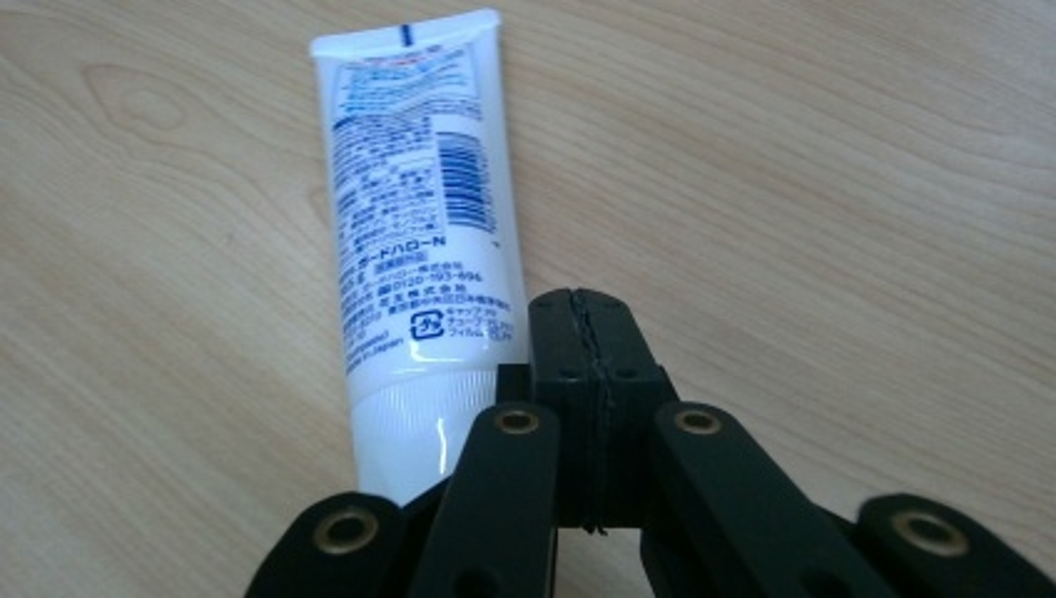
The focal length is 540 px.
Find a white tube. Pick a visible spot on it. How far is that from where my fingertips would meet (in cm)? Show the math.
Where the fingertips would meet: at (570, 330), depth ≈ 11.2 cm
White tube: at (434, 310), depth ≈ 12.2 cm
Forward = object depth − fingertip depth = 12.2 − 11.2 = 1.0 cm
Right of the fingertips ≈ -3.0 cm
Down from the fingertips ≈ -0.4 cm
Total distance = √(forward² + right² + down²) = √(1.0² + (-3.0)² + (-0.4)²) = 3.2 cm
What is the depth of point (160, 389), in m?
0.137
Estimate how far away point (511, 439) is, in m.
0.067
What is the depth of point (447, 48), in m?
0.160
